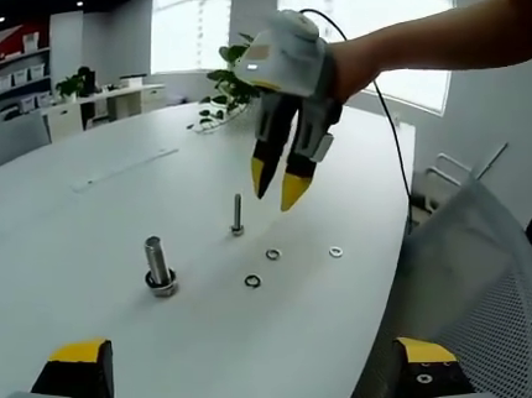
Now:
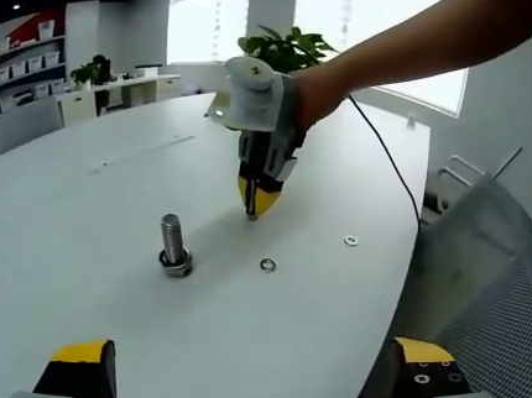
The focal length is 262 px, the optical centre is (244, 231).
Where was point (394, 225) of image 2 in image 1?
[378, 233]
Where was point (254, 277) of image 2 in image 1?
[239, 294]
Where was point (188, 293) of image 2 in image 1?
[174, 313]
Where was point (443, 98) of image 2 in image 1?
[427, 96]
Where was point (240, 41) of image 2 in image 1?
[221, 50]
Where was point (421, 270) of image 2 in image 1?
[408, 276]
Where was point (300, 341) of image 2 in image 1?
[286, 356]
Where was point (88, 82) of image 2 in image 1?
[73, 94]
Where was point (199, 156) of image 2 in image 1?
[183, 170]
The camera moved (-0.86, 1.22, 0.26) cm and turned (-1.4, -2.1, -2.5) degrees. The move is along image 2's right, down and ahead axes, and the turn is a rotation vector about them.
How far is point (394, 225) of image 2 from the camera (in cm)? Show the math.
Match in image 1: (378, 233)
Lens distortion: too large to triangulate
Depth by eye ≈ 38.0 cm
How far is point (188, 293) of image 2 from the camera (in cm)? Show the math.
Match in image 1: (174, 313)
Lens distortion: small
Corrected for the turn = (174, 313) rotated by (1.4, 2.1, 2.5) degrees = (181, 302)
Shift in y = 302 − 293 = 9 px, too small to triangulate
Depth by eye ≈ 25.6 cm
